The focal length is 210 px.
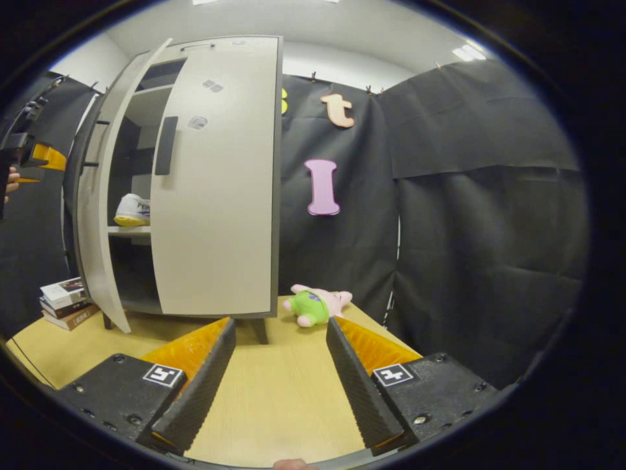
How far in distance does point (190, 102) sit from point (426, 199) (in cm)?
105.3

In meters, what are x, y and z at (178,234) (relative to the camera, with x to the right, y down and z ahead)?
(-0.264, -0.002, 0.351)

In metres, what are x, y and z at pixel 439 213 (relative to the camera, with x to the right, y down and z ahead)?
(0.626, -0.118, 0.879)

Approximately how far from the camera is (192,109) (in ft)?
1.03

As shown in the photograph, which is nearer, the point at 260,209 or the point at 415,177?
the point at 260,209

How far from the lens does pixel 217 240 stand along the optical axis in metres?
0.39

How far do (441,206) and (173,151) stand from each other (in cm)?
105.4

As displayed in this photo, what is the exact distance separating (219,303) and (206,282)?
6.5cm

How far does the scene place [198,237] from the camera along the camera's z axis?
37.0 centimetres

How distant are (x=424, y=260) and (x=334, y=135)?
0.87 meters

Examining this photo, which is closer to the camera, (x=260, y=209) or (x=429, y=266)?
(x=260, y=209)

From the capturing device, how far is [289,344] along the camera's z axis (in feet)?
1.64

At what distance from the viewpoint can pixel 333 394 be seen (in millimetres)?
299

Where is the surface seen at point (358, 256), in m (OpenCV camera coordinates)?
(0.240, 0.123, 1.072)

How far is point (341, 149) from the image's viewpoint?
3.281 feet

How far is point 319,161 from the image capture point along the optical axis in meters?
0.94

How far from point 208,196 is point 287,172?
2.030ft

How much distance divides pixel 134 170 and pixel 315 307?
2.772ft

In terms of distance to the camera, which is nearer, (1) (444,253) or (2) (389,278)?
(1) (444,253)

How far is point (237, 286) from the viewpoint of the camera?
0.42 meters

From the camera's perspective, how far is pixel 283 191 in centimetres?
92.4

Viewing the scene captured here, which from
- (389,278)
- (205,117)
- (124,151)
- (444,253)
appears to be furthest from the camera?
(389,278)

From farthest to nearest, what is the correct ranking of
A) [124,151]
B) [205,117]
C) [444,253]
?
[444,253] → [124,151] → [205,117]
